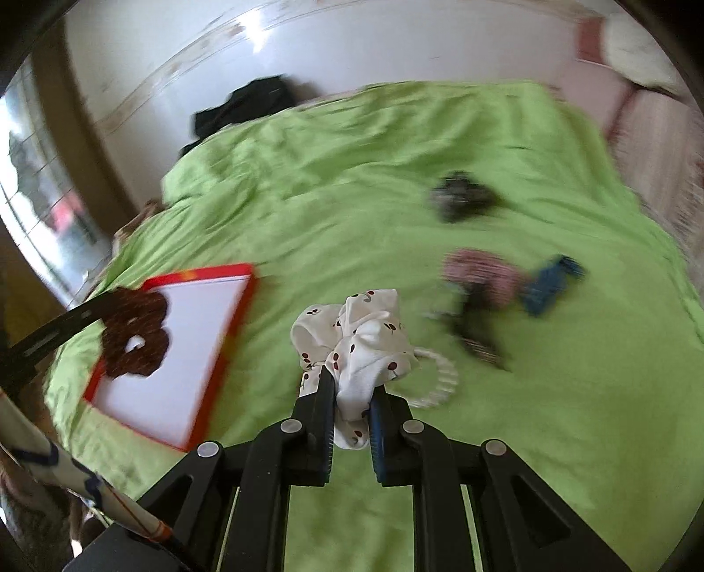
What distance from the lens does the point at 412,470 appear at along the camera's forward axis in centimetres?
6.1

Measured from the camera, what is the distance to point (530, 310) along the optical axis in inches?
9.56

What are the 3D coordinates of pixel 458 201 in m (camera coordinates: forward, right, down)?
(0.355, 0.163, -0.151)

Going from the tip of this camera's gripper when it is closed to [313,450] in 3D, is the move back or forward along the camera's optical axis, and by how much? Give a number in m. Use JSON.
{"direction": "back", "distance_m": 0.061}

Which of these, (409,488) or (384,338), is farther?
(409,488)

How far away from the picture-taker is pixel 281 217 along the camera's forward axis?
47.1cm

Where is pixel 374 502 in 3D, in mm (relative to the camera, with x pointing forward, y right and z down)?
(168, 21, 154)

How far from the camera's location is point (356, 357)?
0.099m

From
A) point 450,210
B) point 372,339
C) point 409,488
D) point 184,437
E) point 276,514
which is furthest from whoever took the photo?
point 450,210

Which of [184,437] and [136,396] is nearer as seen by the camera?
[184,437]

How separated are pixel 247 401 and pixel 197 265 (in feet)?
1.039

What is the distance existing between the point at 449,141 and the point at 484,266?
289mm

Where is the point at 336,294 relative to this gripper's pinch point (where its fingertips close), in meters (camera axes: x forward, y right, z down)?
(0.193, -0.014, -0.048)

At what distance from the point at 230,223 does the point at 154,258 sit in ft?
0.703

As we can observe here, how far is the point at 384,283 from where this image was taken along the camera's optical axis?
0.319m

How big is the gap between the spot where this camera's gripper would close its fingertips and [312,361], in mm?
23

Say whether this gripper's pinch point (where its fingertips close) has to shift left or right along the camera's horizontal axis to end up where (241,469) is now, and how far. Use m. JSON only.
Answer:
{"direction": "left", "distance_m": 0.030}

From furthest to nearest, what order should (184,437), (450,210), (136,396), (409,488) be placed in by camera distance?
(450,210), (136,396), (184,437), (409,488)

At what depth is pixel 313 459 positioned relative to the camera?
0.065 metres

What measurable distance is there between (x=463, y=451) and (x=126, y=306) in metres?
0.266

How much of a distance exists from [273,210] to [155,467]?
0.498m

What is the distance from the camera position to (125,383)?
0.950 ft

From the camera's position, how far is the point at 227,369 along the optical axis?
0.928 ft

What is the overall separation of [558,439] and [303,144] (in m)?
0.619

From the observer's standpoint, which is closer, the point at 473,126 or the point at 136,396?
the point at 136,396

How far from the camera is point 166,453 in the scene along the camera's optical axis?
21.9 centimetres

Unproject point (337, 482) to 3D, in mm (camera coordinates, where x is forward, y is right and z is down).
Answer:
(185, -8, 145)
